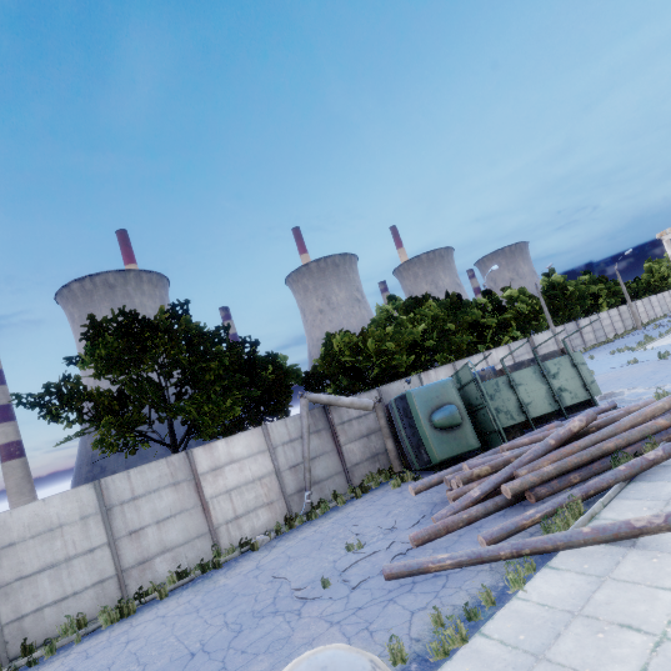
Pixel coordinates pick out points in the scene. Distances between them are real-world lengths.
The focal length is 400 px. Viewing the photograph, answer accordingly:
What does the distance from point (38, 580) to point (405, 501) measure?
427 inches

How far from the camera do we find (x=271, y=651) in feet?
22.1

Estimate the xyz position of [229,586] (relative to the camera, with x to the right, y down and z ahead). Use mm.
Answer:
(-2859, 6755, 10217)

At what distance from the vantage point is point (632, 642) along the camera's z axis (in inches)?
188

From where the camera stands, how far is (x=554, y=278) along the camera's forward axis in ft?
188

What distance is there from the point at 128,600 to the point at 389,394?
41.4 feet

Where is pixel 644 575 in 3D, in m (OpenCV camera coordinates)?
(4.61, 3.62, 5.93)

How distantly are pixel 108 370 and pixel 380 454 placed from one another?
11534 millimetres

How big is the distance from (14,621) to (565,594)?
13146mm

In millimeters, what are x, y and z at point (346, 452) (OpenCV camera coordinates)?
(443, 5046, 16695)

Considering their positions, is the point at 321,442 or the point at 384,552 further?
the point at 321,442

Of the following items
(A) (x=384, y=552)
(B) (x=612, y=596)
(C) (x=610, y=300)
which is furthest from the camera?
(C) (x=610, y=300)

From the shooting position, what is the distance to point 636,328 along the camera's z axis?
57110mm

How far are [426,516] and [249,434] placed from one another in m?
7.18

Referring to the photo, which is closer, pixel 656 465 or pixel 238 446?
pixel 656 465

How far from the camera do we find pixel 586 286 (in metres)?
61.1

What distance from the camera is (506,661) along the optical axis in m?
5.02

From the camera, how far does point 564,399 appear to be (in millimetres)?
16783

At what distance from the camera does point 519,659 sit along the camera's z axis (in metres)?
5.01

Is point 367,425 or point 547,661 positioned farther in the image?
point 367,425

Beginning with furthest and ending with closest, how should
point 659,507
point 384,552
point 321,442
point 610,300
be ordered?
point 610,300, point 321,442, point 384,552, point 659,507

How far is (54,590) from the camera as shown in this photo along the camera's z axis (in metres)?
10.5

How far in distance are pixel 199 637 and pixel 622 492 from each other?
31.8 ft
